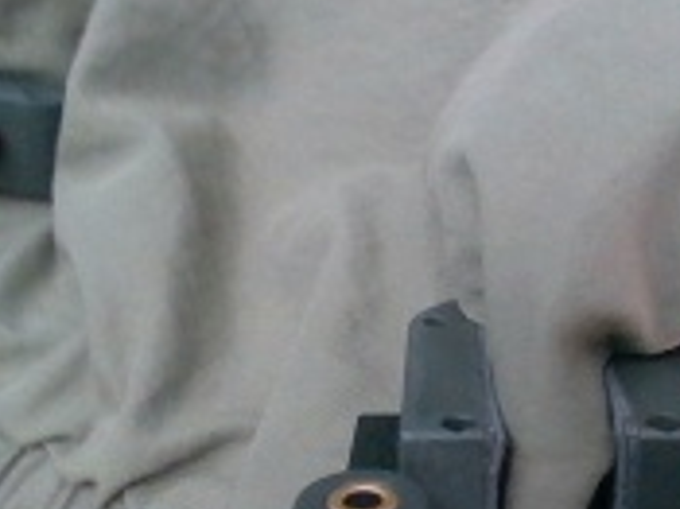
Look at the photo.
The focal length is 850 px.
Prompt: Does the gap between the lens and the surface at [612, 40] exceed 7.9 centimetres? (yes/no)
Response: Yes

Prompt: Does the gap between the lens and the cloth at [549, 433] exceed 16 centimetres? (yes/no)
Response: No

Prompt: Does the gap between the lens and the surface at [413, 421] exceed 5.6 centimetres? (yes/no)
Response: Yes

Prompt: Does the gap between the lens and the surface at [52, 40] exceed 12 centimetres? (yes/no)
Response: Yes

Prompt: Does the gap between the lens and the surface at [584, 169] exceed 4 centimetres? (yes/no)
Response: Yes

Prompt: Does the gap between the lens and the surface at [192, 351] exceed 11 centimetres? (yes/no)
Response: Yes

